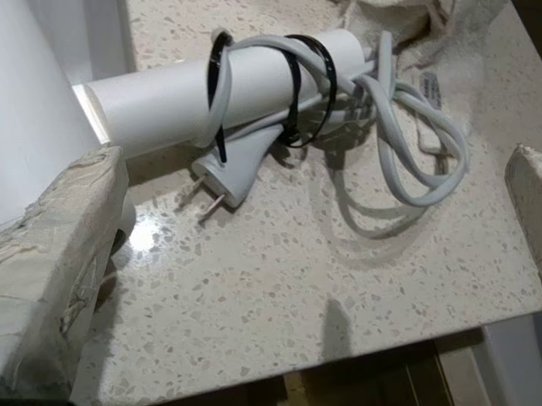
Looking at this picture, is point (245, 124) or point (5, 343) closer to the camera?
point (5, 343)

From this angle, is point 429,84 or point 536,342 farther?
point 536,342

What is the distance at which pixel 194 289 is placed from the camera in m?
0.233

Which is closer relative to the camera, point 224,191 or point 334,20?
point 224,191

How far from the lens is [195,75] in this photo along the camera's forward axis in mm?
218

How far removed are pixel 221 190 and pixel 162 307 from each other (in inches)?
2.43

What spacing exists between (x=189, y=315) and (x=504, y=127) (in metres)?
0.263

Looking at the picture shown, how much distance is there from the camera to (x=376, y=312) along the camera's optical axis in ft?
0.854

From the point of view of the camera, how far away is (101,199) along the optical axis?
10.4 cm

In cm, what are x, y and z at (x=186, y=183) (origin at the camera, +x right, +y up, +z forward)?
(-4.2, 1.0, 25.3)

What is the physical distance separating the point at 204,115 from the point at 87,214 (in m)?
0.130

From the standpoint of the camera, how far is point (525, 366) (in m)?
0.565

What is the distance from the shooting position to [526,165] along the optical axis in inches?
4.42

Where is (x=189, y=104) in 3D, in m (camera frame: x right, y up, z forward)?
(-0.035, 0.042, 0.216)

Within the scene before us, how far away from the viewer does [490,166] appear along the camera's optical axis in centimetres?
33.3

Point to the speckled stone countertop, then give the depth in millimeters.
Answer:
[276,276], 250 millimeters

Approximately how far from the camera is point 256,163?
250 mm

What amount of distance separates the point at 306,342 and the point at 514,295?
140 millimetres
